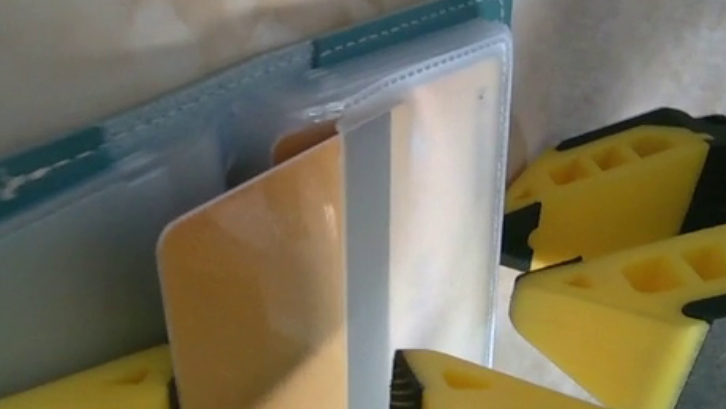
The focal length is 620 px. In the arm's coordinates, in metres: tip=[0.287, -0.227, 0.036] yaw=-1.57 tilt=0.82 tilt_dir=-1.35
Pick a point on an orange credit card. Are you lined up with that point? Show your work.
Orange credit card: pixel (256, 368)
Spot straight below the gripper: (297, 377)
Error right in the image ≈ -0.008 m
Error up in the image ≈ 0.006 m
Image right, in the arm's axes = (cos(yaw), sin(yaw)) = (cos(-1.57), sin(-1.57)) = (0.001, -1.000)
Image up, in the arm's axes = (-sin(yaw), cos(yaw)) = (1.000, 0.001)
Move = error right × image right + error up × image up = -0.008 × (0.001, -1.000) + 0.006 × (1.000, 0.001) = (0.006, 0.008) m
Target = tip + move = (0.287, -0.227) + (0.006, 0.008) = (0.293, -0.219) m
Distance to move = √(0.006² + 0.008²) = 0.010 m
Lined up (within 0.02 m)? 0.010 < 0.02, so yes
